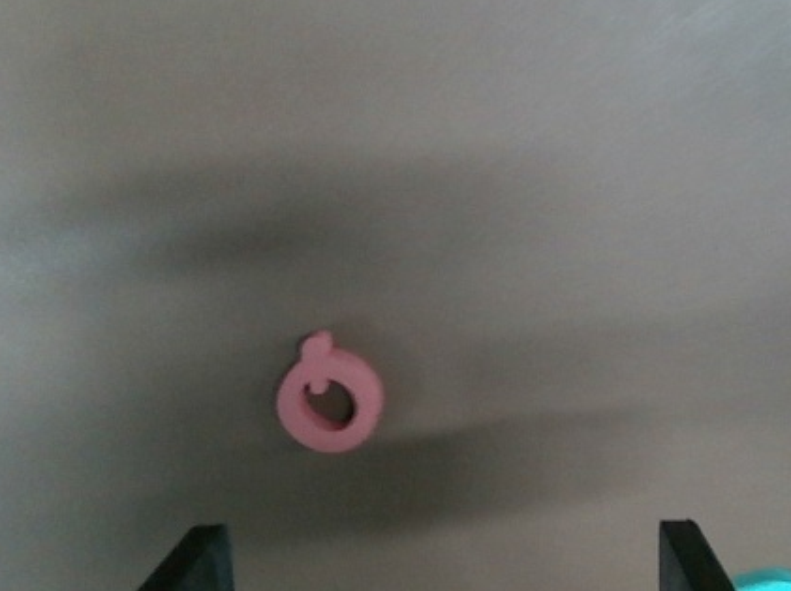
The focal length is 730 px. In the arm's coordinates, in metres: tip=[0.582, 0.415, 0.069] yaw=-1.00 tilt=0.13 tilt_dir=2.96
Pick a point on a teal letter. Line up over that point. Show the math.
Teal letter: at (775, 588)
Spot straight below the gripper: (478, 405)
Offset right in the image ≈ 0.096 m
Offset up in the image ≈ -0.061 m
Image right, in the arm's axes = (cos(yaw), sin(yaw)) = (cos(-1.00), sin(-1.00)) = (0.540, -0.841)
Image up, in the arm's axes = (-sin(yaw), cos(yaw)) = (0.841, 0.540)
Move = offset right × image right + offset up × image up = 0.096 × (0.540, -0.841) + (-0.061) × (0.841, 0.540) = (0.001, -0.114) m
Target = tip + move = (0.582, 0.415) + (0.001, -0.114) = (0.583, 0.301) m
Length of the move = √(0.001² + (-0.114)²) = 0.114 m
Lined up before moving (within 0.02 m)? 0.114 ≥ 0.02, so no
